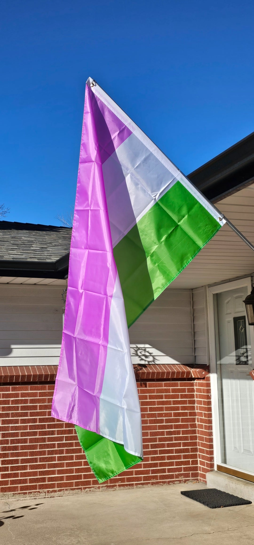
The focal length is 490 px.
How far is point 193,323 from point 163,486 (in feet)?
8.65

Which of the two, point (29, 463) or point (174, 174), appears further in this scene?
point (29, 463)

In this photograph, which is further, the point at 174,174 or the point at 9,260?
the point at 9,260

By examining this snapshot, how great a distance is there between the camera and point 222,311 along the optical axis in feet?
25.6

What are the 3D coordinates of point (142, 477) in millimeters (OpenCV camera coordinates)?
(232, 3134, 7492)

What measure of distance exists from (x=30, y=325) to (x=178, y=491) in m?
3.29

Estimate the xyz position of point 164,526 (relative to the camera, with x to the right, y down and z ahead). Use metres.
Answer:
(0.43, 2.93, 5.65)

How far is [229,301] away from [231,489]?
2706 millimetres

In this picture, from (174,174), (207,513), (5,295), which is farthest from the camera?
(5,295)

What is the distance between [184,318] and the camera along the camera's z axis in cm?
835

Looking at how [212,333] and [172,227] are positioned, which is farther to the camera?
[212,333]

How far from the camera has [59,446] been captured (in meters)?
7.11

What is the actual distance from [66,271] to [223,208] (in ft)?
10.1

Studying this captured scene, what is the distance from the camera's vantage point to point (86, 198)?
308 centimetres

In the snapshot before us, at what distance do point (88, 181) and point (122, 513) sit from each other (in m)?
4.75

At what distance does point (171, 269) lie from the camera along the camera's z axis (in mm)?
2945

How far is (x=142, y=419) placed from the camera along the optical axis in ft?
25.1

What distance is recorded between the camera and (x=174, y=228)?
2979 millimetres

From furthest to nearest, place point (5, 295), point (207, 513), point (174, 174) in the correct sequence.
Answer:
point (5, 295), point (207, 513), point (174, 174)

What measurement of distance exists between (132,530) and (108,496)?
5.07ft

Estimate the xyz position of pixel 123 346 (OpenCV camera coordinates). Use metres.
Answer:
(-0.02, 0.41, 2.73)

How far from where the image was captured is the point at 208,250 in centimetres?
545

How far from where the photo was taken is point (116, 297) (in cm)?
279
